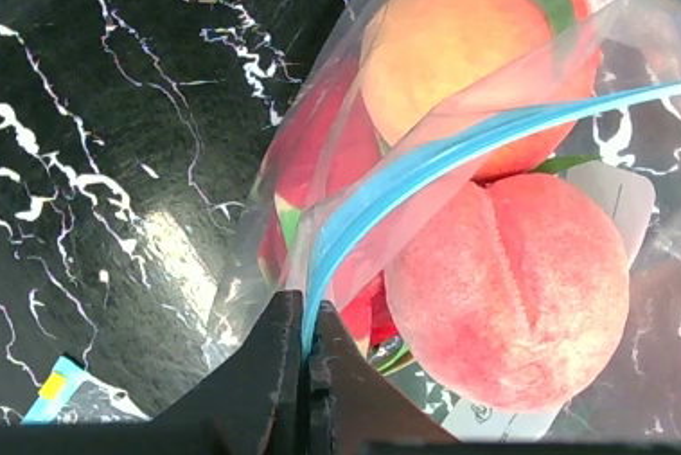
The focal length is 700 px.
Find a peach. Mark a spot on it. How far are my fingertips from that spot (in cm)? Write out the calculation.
Where the fingertips would meet: at (308, 310), depth ~ 14.9 cm
Peach: at (507, 292), depth ~ 20.3 cm
Forward = object depth - fingertip depth = 20.3 - 14.9 = 5.4 cm
Right of the fingertips ~ 5.7 cm
Down from the fingertips ~ 0.2 cm
Straight-line distance = sqrt(forward**2 + right**2 + down**2) = sqrt(5.4**2 + 5.7**2 + 0.2**2) = 7.9 cm
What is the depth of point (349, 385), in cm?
9.7
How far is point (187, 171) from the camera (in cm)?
34.6
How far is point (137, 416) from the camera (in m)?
0.371
